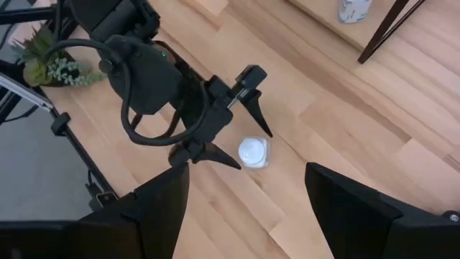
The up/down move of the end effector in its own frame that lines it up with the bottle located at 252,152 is 98mm down.
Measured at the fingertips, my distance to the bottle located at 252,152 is 243mm.
